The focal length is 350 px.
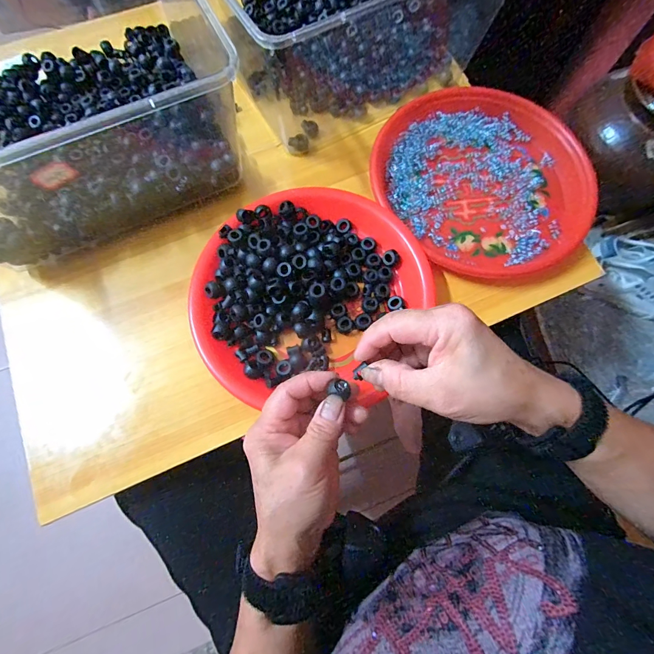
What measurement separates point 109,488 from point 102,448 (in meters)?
0.037

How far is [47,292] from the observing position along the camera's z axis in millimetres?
370

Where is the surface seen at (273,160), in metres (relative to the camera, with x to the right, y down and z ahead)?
(-0.064, -0.199, 0.416)

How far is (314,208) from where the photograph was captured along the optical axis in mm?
368

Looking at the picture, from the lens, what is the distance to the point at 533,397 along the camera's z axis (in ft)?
0.687

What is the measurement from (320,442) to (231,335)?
14.6 cm

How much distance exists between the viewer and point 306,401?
10.59 inches

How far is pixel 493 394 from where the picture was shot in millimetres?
202

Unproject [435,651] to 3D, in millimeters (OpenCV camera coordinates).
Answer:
(53, 160, 172)

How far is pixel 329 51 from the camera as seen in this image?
43.5 centimetres

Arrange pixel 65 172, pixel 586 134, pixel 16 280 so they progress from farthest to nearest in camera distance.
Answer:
pixel 586 134
pixel 16 280
pixel 65 172

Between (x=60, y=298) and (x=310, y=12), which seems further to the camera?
(x=310, y=12)

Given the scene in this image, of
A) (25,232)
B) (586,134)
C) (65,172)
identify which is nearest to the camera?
(65,172)

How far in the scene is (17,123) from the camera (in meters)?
0.405

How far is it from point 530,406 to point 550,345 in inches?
28.93

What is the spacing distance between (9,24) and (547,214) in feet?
5.911

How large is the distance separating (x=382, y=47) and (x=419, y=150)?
151 millimetres

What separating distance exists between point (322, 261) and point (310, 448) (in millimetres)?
189

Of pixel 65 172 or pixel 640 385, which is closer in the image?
pixel 65 172

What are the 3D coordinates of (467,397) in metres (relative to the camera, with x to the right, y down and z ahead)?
(0.082, 0.041, 0.204)

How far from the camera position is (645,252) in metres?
0.813

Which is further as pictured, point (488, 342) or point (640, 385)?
point (640, 385)

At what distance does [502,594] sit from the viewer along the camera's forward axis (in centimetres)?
18.0
